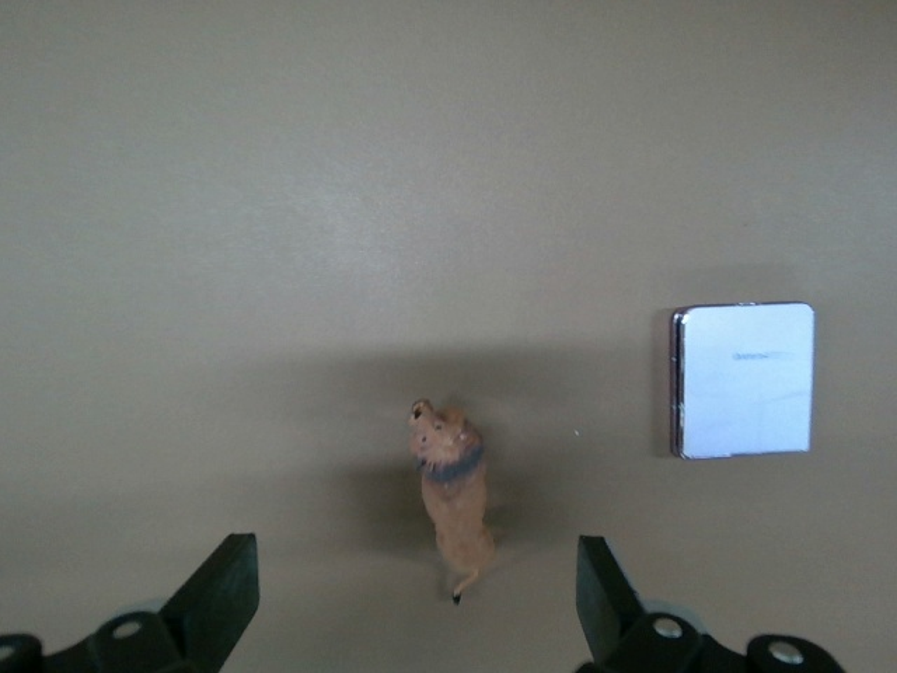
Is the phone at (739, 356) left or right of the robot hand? right
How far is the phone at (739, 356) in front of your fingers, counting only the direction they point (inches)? around 5.4 in
